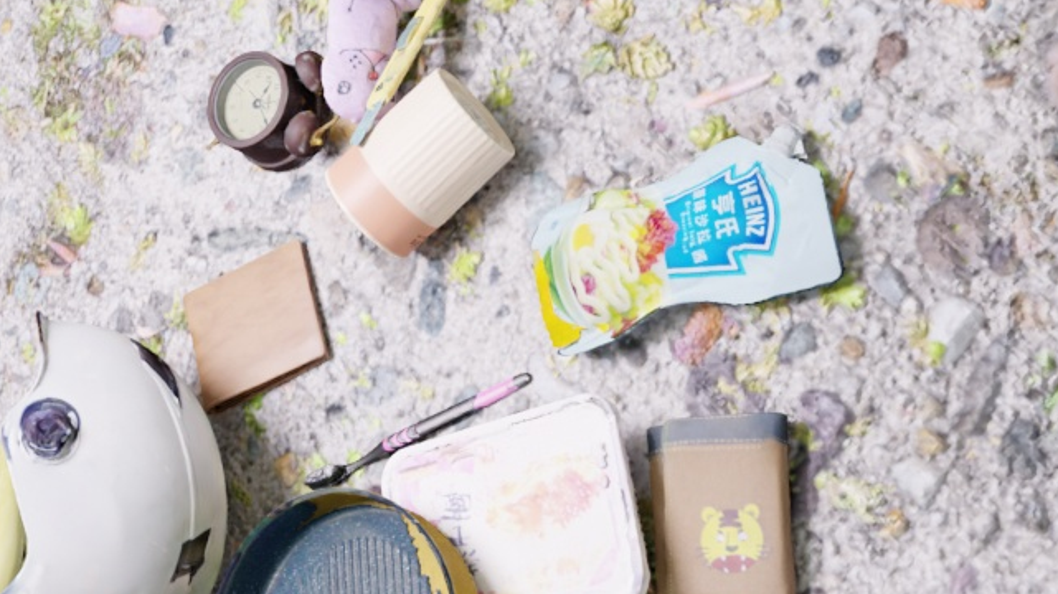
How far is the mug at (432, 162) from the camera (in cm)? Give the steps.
Edges: (353, 223), (484, 106)
Physical size ≈ 12.2 cm
Size in pixels = sqrt((484 - 353)^2 + (223 - 106)^2) = 176 px
Focal length ≈ 1510 px
Distance = focal length * physical size / size in pixels = 1510 * 12.2 / 176 = 104.7 cm
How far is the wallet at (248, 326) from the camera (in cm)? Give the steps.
Edges: (302, 242), (210, 412)
Physical size ≈ 14.5 cm
Size in pixels = sqrt((302 - 210)^2 + (412 - 242)^2) = 193 px
Distance = focal length * physical size / size in pixels = 1510 * 14.5 / 193 = 113.4 cm
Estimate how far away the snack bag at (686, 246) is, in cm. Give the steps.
Edges: (535, 282), (828, 198)
Physical size ≈ 19.0 cm
Size in pixels = sqrt((828 - 535)^2 + (282 - 198)^2) = 305 px
Distance = focal length * physical size / size in pixels = 1510 * 19.0 / 305 = 94.1 cm
